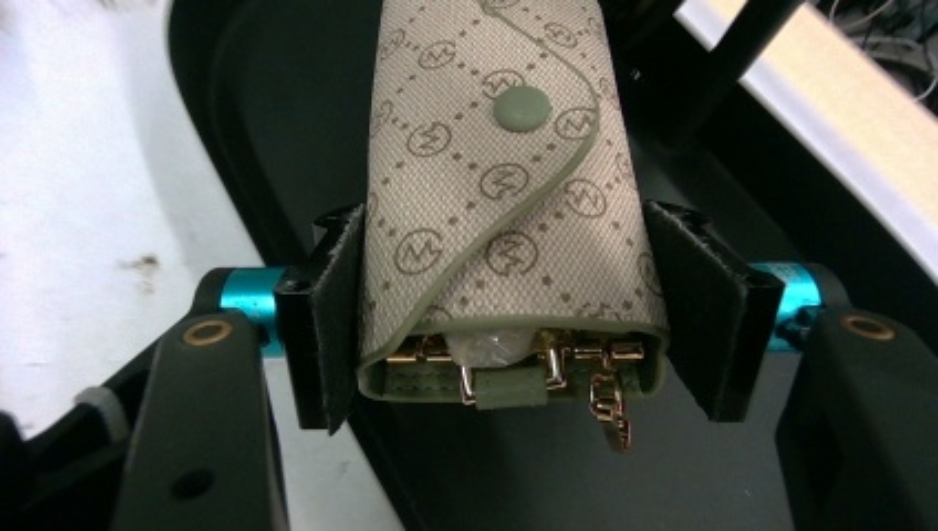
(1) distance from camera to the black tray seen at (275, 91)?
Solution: 0.173 m
